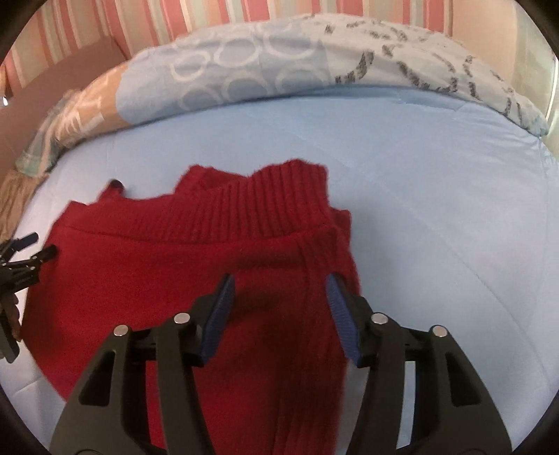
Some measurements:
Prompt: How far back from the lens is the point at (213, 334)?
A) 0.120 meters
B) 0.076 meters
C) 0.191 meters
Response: B) 0.076 meters

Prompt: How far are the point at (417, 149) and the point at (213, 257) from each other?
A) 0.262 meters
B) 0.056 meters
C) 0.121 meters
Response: A) 0.262 meters

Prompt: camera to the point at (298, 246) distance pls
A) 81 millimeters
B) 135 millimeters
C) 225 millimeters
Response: B) 135 millimeters

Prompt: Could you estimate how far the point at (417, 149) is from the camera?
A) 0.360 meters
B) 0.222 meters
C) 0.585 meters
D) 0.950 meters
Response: B) 0.222 meters

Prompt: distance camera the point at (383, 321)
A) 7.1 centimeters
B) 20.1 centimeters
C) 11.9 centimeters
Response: A) 7.1 centimeters

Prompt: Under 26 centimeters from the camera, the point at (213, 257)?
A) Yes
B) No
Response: A) Yes

